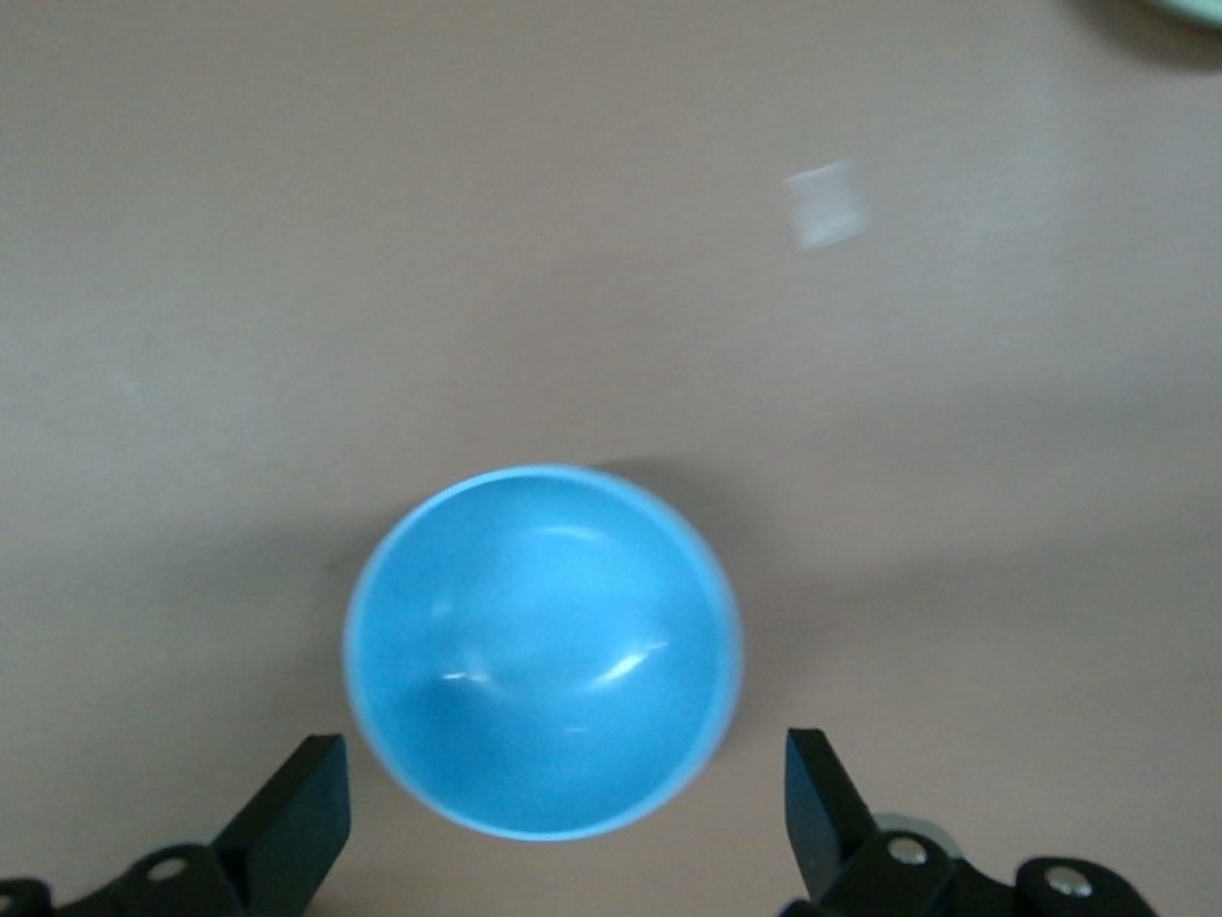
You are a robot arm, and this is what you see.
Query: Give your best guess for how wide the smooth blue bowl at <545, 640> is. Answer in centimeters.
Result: Looks like 13.7 centimeters.
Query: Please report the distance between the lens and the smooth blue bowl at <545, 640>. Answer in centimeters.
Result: About 30.3 centimeters from the camera.
